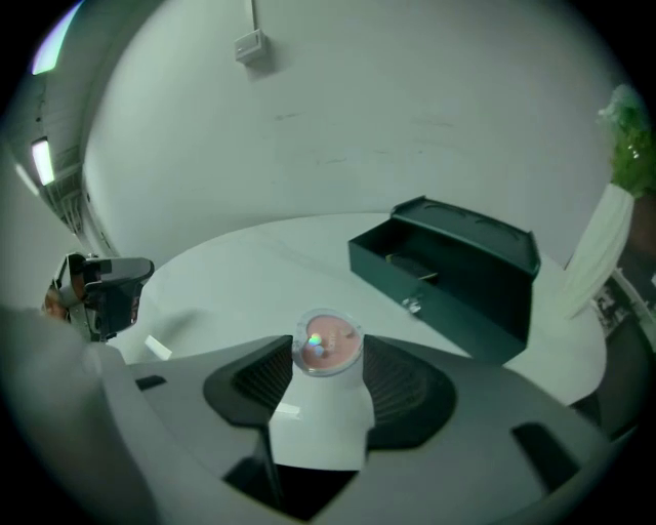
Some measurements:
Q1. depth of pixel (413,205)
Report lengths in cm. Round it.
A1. 28 centimeters

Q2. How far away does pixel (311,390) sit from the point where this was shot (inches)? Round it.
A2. 5 inches

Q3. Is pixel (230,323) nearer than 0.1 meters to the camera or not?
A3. no

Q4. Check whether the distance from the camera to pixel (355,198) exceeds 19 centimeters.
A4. yes

